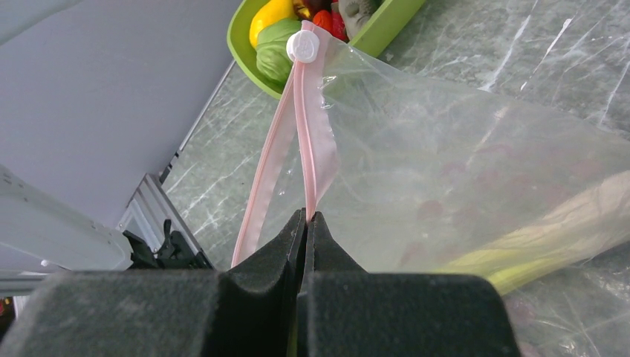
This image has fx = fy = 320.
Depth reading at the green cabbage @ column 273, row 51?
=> 0.476 m.
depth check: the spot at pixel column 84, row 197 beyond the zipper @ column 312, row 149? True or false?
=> True.
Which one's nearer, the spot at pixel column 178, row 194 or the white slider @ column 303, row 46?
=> The white slider @ column 303, row 46.
